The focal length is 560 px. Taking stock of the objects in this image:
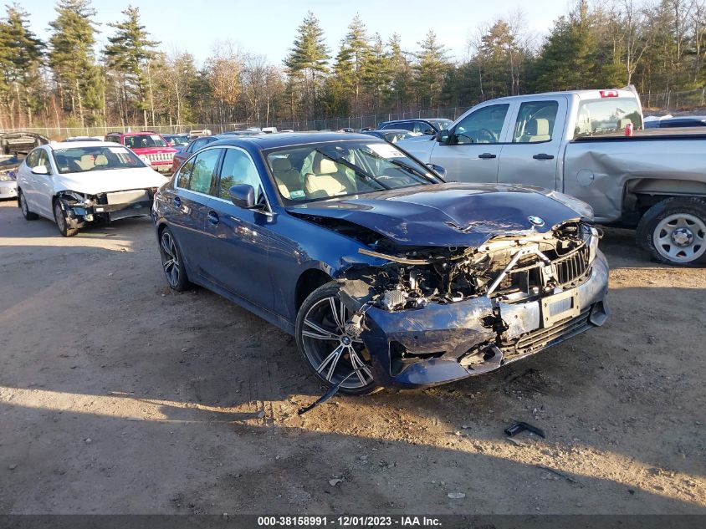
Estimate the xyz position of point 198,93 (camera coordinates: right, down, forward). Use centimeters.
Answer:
(-1959, -2177, 7076)

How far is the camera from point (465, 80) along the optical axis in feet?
178

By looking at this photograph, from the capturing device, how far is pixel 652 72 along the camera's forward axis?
48.6m

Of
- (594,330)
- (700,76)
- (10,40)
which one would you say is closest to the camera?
(594,330)

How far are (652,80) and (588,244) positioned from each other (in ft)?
174

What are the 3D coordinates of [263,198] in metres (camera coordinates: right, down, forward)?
(-0.74, -0.55, 4.66)

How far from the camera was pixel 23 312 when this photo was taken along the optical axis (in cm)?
649

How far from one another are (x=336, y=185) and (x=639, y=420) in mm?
2899

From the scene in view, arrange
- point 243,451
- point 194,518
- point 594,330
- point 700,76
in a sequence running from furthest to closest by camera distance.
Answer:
1. point 700,76
2. point 594,330
3. point 243,451
4. point 194,518

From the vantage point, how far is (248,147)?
513cm

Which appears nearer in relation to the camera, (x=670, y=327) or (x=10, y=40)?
(x=670, y=327)

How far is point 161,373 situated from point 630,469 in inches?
137

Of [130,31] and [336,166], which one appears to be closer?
[336,166]

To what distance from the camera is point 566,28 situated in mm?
45799

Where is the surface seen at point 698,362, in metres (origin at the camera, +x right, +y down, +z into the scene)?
(2.61, 0.74, 4.21)

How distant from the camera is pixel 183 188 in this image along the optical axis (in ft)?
20.8

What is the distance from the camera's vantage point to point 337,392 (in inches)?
151

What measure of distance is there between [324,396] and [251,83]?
247 feet

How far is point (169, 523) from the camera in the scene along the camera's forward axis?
9.28 ft

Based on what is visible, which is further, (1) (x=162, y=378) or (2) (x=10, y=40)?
(2) (x=10, y=40)

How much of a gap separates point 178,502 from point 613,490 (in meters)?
2.28

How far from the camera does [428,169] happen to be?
224 inches

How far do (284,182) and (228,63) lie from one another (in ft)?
238
